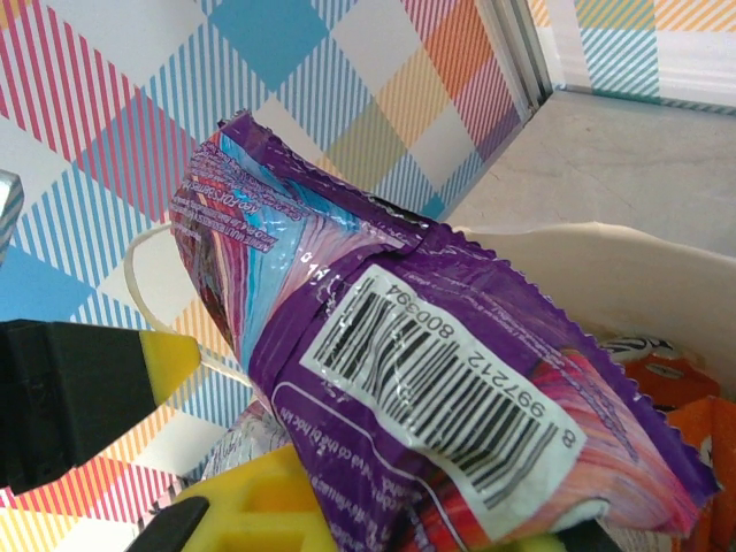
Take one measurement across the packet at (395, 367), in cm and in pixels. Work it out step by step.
Physical size ≈ 8.5 cm
Edge pixels: (196, 152), (546, 530)
Size in pixels = √((546 - 196)² + (530 - 152)²) = 515 px
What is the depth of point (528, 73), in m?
0.605
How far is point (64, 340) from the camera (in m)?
0.174
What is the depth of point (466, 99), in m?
0.598
